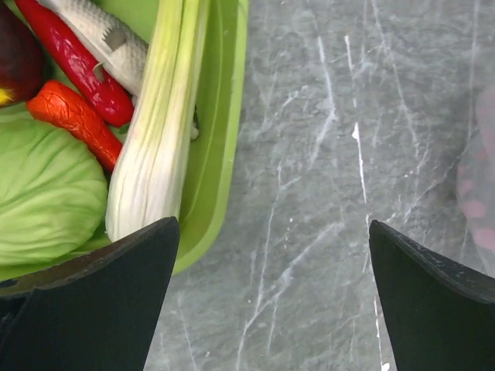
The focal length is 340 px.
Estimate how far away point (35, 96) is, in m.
0.25
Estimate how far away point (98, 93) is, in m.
0.27
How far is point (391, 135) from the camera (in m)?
0.43
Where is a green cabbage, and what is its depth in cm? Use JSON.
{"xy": [33, 185], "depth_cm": 21.0}
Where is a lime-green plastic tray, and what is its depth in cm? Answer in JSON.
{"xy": [223, 69], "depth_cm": 29.5}
